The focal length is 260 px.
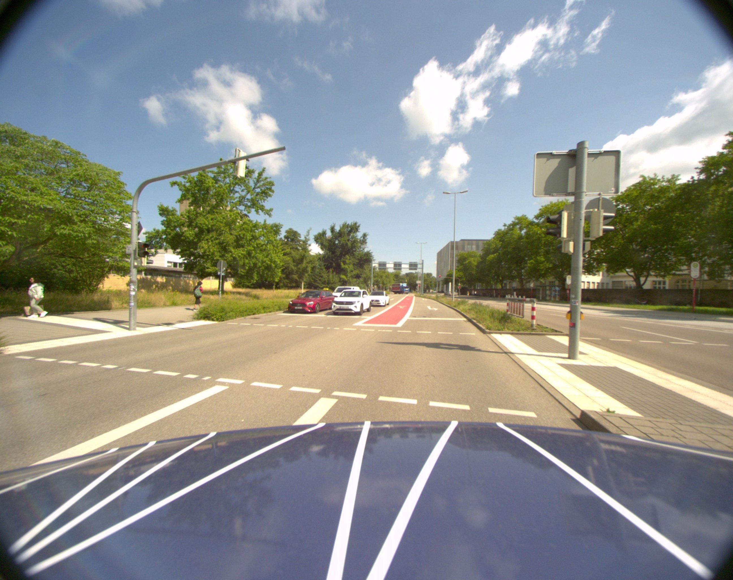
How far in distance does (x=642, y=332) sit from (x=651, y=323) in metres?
6.10

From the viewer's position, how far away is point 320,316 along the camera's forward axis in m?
15.5

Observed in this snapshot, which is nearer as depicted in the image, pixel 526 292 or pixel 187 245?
pixel 187 245

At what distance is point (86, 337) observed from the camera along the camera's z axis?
8413mm

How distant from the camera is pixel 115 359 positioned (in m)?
6.23

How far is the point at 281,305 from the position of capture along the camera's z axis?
17093 mm

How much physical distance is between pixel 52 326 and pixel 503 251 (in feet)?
197

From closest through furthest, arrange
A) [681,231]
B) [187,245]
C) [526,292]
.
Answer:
1. [187,245]
2. [681,231]
3. [526,292]

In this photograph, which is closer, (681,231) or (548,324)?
(548,324)

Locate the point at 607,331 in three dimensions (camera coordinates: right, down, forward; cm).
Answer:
(934, 152, 1006)

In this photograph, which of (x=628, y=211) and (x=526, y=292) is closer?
(x=628, y=211)

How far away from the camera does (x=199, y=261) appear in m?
25.4

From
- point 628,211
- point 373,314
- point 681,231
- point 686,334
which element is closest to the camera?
point 686,334

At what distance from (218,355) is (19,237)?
9298mm

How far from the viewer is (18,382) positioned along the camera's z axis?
4.69m

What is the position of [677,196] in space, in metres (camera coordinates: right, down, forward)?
(38.37, -11.85, 31.86)

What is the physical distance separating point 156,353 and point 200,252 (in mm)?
17995

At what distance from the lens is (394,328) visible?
11.2m

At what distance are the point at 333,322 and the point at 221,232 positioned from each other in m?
17.1

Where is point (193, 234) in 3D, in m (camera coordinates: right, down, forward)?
(-15.42, -5.12, 22.75)

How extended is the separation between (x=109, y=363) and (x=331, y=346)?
5121mm

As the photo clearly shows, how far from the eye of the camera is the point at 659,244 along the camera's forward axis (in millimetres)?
31014

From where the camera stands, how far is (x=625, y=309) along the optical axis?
2242 centimetres
